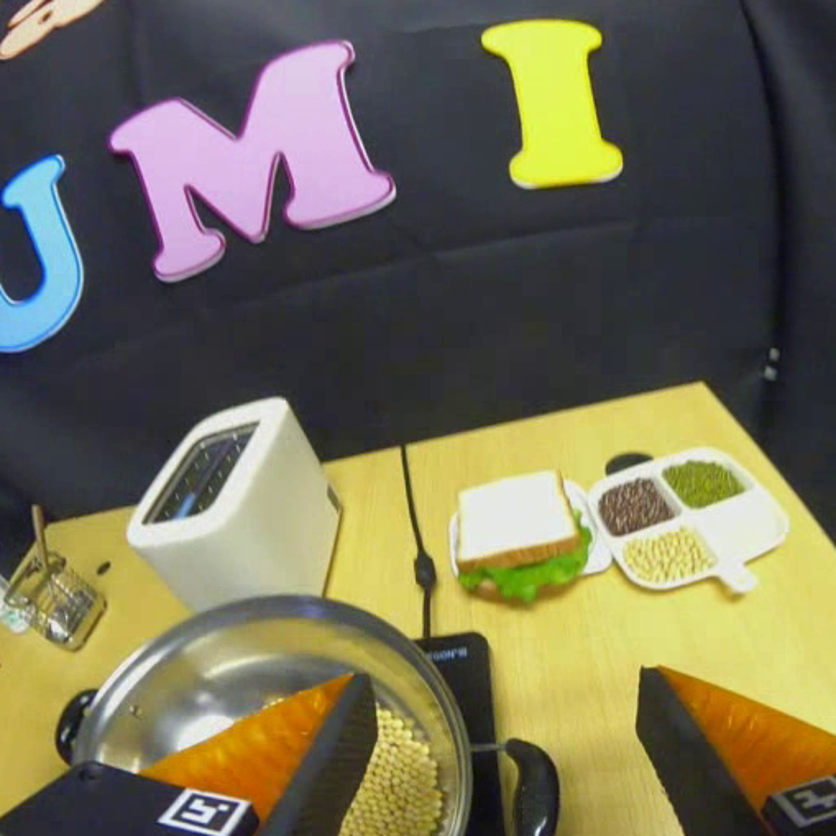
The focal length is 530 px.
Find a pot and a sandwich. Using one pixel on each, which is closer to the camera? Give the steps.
Pot: at (266, 647), depth ≈ 30.7 cm
Sandwich: at (521, 549), depth ≈ 40.9 cm
Comparison: 30.7 < 40.9
Answer: pot
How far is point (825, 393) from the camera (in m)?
0.79
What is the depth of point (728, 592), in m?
0.37
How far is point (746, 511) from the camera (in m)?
0.43
